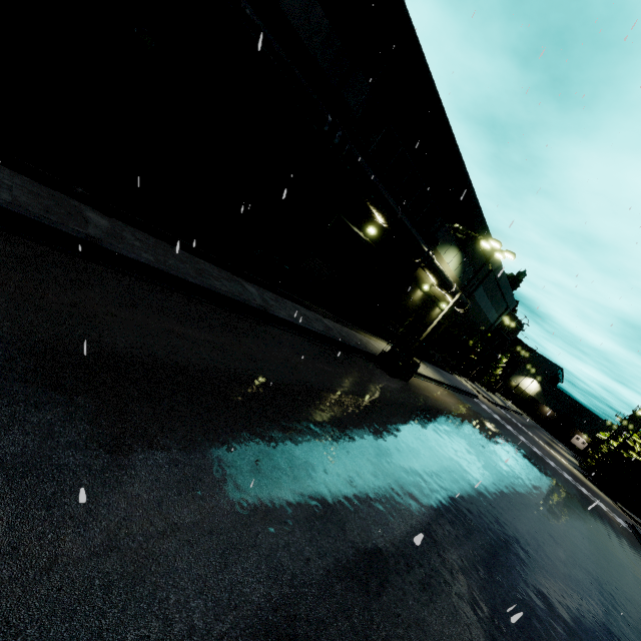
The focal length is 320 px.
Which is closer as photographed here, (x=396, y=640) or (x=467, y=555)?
(x=396, y=640)

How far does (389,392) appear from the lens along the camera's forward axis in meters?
13.1

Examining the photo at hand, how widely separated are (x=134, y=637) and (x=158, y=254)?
7941 millimetres

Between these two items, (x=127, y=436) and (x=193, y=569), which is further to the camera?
(x=127, y=436)

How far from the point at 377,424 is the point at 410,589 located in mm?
4702

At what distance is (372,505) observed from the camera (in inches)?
220

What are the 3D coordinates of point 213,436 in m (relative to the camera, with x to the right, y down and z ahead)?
(-1.51, 1.64, 4.54)

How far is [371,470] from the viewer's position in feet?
21.7

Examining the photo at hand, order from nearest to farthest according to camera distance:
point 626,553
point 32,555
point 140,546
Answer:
point 32,555 < point 140,546 < point 626,553

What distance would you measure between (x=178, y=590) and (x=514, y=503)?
12301 mm

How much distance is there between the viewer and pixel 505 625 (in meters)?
5.15

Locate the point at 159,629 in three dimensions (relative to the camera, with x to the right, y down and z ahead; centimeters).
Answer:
(-122, 235, 244)

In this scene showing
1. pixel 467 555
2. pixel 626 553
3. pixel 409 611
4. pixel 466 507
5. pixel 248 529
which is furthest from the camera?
pixel 626 553

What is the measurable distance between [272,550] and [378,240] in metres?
16.0

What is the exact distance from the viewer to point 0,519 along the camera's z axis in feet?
7.83

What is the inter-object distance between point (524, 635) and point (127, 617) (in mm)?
6302

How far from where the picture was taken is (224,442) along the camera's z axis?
180 inches

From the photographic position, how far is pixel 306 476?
5.12 metres

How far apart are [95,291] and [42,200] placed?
2953mm

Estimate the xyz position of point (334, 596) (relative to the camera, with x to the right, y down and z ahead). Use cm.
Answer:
(15, 312, 362)

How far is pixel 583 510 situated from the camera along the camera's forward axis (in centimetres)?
1900

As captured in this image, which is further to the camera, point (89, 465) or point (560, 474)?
point (560, 474)

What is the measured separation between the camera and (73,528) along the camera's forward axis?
2.62 metres
